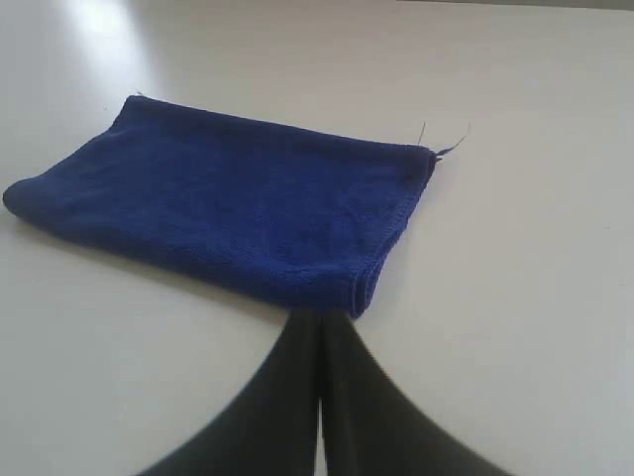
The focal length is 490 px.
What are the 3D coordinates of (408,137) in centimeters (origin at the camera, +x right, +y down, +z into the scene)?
(8.2, -7.0, 42.9)

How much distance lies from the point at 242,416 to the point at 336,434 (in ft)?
0.046

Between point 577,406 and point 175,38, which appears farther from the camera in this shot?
point 175,38

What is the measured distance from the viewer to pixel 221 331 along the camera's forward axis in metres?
0.295

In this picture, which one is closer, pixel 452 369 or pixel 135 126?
pixel 452 369

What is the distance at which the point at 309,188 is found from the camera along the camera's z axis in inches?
14.64

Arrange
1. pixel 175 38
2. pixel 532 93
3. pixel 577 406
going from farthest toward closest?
pixel 175 38 → pixel 532 93 → pixel 577 406

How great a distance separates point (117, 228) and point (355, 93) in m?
0.267

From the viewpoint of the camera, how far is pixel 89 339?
30.1cm

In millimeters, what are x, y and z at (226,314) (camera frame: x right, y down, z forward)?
(-56, 61, 304)

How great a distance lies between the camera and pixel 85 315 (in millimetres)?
315

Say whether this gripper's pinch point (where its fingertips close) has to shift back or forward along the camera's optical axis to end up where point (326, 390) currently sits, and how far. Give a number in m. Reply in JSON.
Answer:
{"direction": "back", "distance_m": 0.030}

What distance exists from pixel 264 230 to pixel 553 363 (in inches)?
7.60

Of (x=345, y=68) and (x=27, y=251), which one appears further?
(x=345, y=68)

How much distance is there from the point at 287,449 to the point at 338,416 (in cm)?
1.2

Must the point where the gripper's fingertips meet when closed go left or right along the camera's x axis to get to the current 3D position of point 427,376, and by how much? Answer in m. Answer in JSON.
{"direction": "right", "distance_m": 0.058}

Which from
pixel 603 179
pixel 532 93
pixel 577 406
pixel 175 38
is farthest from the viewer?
pixel 175 38

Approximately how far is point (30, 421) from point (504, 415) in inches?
9.73

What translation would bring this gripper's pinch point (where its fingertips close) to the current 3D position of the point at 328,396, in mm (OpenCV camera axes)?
(1, -2, -34)

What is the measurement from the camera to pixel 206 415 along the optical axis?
25.7 centimetres

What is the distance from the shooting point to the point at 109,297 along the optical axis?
0.325 metres

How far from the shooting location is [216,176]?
39.7 cm

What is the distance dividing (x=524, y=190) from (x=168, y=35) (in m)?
0.525

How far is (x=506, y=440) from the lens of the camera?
0.232 meters

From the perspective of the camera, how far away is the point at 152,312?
1.021 feet

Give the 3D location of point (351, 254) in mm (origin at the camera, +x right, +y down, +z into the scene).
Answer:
(23, 24, 315)

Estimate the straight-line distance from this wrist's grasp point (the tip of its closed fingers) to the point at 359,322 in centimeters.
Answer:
17.3
